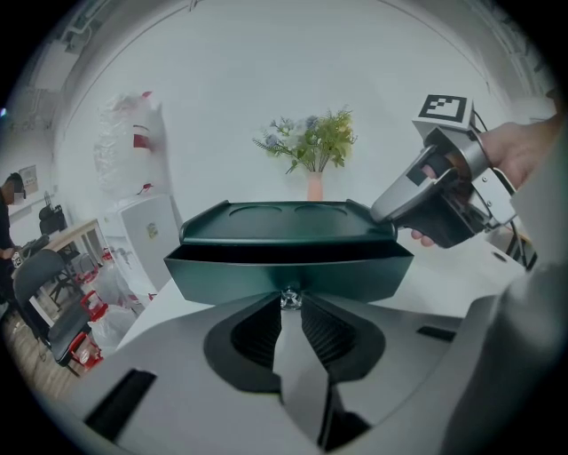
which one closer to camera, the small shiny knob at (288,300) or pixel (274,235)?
small shiny knob at (288,300)
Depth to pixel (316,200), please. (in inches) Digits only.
17.7
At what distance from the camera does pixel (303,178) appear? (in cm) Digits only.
51.6
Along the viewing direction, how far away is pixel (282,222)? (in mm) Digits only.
160
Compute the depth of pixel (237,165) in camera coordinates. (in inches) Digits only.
19.7
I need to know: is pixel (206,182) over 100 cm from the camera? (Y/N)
N
